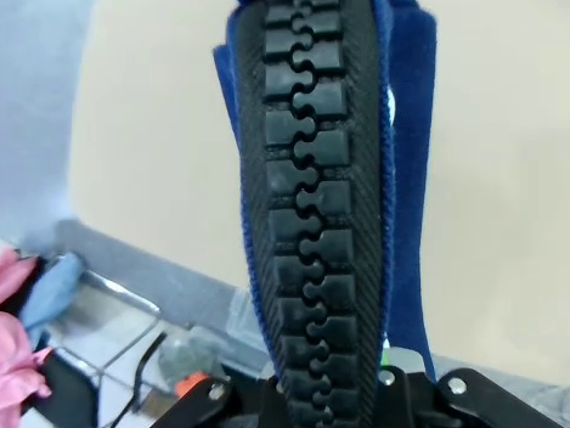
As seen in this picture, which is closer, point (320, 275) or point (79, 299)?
point (320, 275)

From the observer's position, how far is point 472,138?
0.324m

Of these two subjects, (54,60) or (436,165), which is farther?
(54,60)

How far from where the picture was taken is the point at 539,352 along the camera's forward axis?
37.7 cm

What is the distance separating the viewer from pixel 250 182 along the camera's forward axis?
6.9cm

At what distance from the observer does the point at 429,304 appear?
38.4cm

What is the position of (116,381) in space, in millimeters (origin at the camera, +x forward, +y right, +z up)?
(1887, -806, -789)

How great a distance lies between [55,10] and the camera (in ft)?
4.311

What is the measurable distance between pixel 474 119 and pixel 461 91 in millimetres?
25

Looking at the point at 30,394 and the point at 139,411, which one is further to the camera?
the point at 139,411

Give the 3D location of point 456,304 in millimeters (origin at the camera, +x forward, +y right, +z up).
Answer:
(378, 157, -84)

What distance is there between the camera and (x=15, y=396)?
1.356 m

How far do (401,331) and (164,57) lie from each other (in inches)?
12.05

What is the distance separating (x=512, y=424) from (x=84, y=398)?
1588mm

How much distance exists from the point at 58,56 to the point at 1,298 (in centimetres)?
87.6

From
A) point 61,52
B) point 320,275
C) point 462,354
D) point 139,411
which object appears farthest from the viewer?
point 139,411

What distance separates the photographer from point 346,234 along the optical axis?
0.066m

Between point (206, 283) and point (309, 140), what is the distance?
154.6 cm

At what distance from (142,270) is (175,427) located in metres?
1.614

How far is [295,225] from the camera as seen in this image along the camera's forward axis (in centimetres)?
6.7

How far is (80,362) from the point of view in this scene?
6.230 feet

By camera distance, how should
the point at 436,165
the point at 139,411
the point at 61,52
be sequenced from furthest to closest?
the point at 139,411 > the point at 61,52 > the point at 436,165

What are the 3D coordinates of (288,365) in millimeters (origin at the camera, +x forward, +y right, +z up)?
(75, 0, -27)
